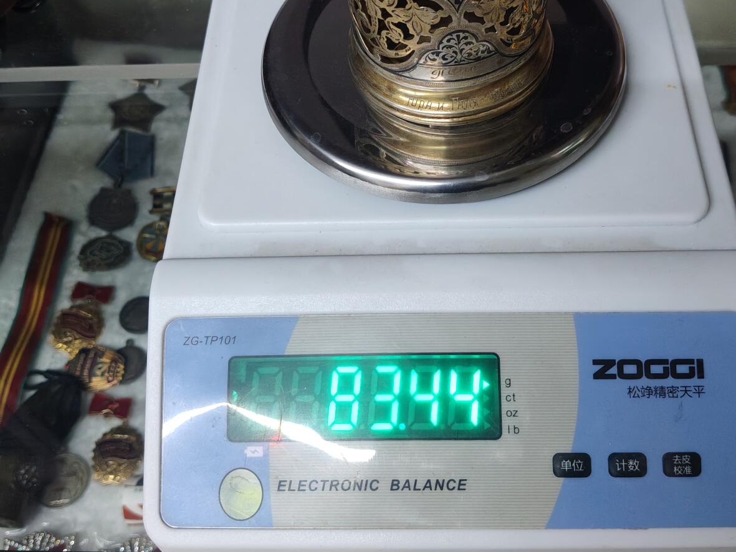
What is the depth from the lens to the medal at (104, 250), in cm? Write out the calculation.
Opposite edges: (77, 259), (131, 247)
Physical span across the view ≈ 4.1 cm
Span in the image = √((131 - 77)² + (259 - 247)²) = 55 px
Focal length ≈ 840 px
Depth = focal length · physical span / span in the image = 840 · 4.1 / 55 = 62.6 cm
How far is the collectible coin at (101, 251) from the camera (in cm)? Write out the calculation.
Opposite edges: (77, 258), (131, 246)
Physical span across the view ≈ 4.1 cm
Span in the image = √((131 - 77)² + (258 - 246)²) = 55 px
Depth = focal length · physical span / span in the image = 840 · 4.1 / 55 = 62.6 cm
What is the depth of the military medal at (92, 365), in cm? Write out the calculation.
Opposite edges: (66, 367), (125, 367)
Physical span across the view ≈ 4.1 cm
Span in the image = 125 - 66 = 59 px
Depth = focal length · physical span / span in the image = 840 · 4.1 / 59 = 58.4 cm
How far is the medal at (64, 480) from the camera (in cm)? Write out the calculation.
Opposite edges: (76, 454), (54, 508)
Physical span across the view ≈ 3.7 cm
Span in the image = √((76 - 54)² + (508 - 454)²) = 58 px
Depth = focal length · physical span / span in the image = 840 · 3.7 / 58 = 53.6 cm
